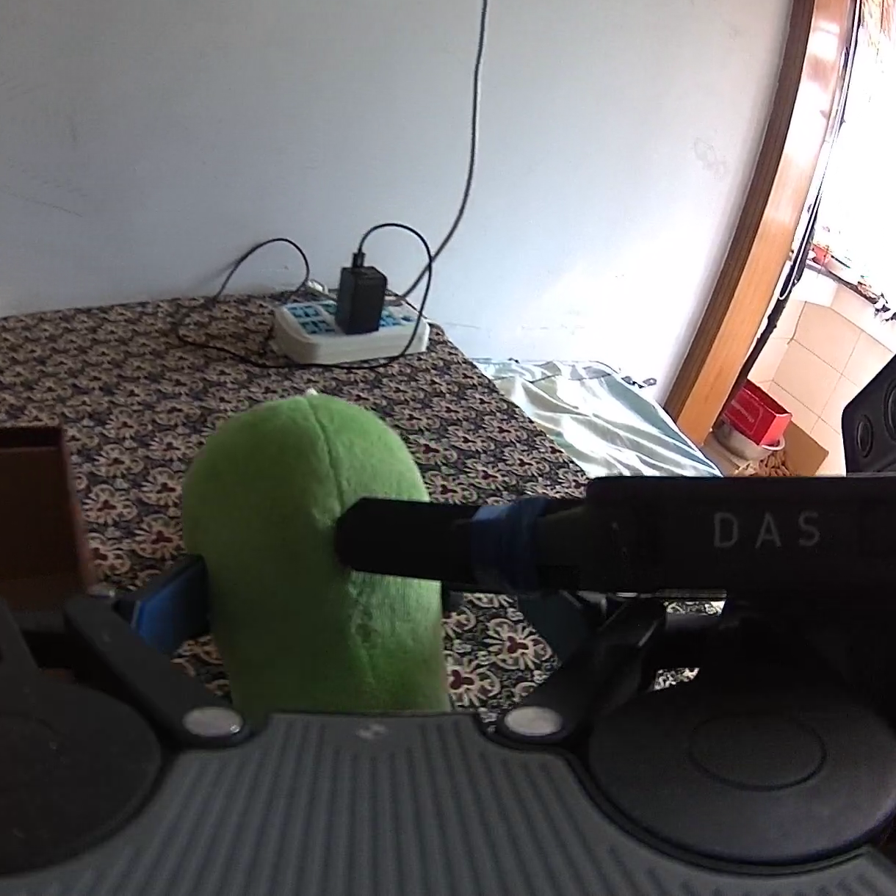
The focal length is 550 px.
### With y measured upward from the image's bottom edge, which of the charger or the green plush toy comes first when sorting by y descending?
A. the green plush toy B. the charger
B.

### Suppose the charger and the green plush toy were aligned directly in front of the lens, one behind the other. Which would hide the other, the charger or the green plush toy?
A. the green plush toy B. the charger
A.

